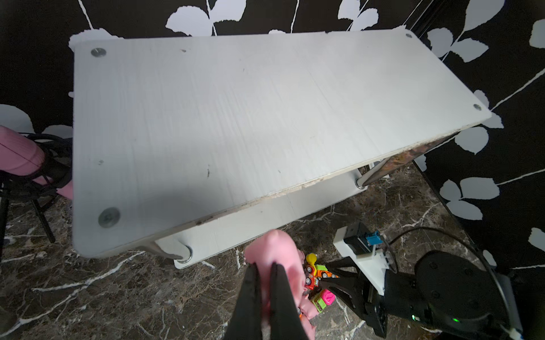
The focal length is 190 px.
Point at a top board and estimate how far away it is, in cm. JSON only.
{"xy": [213, 123], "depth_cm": 17.6}
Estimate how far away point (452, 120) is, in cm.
25.5
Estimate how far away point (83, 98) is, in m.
0.160
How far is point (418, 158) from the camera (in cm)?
74.9
